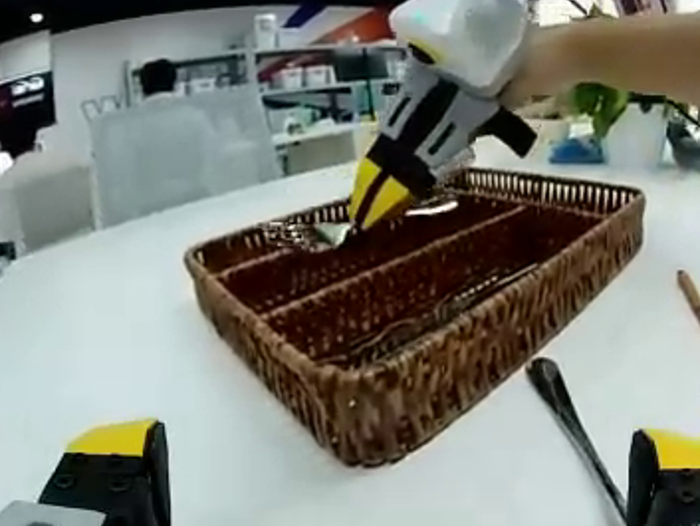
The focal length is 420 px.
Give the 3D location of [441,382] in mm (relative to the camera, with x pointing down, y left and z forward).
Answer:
(52, -39, 175)

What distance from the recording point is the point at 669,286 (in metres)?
0.25

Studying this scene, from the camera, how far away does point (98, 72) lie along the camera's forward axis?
4.10m

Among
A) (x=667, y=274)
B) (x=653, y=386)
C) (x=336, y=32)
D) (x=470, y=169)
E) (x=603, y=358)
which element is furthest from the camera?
(x=336, y=32)

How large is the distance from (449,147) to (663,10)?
189.8cm

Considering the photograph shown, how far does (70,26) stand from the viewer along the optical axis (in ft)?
12.24

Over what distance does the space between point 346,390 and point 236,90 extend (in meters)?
1.00

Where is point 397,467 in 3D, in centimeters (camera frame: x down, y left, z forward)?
(8.9, -1.8, 16.6)

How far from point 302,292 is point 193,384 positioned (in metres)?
0.11

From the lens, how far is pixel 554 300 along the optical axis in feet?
0.73

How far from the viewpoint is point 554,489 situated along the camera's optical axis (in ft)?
0.44

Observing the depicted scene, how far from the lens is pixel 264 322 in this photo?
8.49 inches

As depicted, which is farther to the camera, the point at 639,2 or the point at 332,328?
the point at 639,2

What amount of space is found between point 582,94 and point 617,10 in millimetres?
1808

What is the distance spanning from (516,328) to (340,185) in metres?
0.61

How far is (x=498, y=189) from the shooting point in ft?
1.52

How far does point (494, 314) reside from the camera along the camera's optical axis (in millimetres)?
187

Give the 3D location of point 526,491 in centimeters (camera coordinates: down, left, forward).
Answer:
(9.3, -6.6, 13.8)

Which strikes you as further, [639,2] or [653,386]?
[639,2]

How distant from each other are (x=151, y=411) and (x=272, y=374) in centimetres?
8.7

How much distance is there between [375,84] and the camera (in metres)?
3.72

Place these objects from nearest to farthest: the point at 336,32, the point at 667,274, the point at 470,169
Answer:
the point at 667,274, the point at 470,169, the point at 336,32

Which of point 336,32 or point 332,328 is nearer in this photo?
point 332,328
